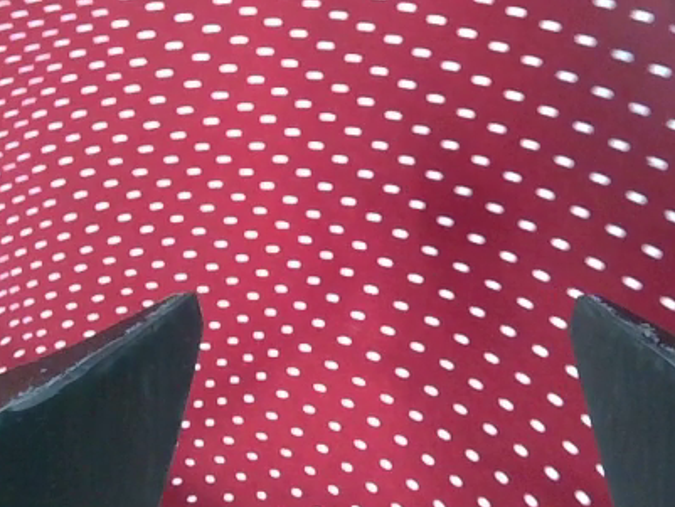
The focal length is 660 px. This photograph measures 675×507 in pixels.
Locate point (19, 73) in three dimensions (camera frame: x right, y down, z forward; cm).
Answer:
(-15.2, -8.7, 32.1)

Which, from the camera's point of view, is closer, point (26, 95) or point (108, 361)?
point (108, 361)

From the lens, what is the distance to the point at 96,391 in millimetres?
101

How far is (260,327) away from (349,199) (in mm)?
69

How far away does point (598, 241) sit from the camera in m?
0.197

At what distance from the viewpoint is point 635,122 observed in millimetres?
185

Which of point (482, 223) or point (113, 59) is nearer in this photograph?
point (482, 223)

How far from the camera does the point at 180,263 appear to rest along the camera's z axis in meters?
0.294

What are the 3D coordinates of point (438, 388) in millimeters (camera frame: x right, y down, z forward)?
(37, 49, 236)

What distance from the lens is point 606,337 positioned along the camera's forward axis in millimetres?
126

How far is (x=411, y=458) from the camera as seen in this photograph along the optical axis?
244 millimetres

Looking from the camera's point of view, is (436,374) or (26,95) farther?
(26,95)

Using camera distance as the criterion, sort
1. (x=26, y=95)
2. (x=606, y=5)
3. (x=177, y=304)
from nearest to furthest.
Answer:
(x=177, y=304)
(x=606, y=5)
(x=26, y=95)

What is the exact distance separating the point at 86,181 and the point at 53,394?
239 millimetres

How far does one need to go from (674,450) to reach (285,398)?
0.191 meters

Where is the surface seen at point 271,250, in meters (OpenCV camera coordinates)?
(-0.026, -0.002, 0.269)

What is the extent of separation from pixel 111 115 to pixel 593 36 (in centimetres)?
20.6

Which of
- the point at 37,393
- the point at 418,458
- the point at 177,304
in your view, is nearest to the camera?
the point at 37,393

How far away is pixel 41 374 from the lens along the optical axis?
88mm

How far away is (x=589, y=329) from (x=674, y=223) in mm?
70

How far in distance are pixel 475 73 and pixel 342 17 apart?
0.186ft

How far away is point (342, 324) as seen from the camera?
0.252 m

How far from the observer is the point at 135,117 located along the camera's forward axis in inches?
11.34
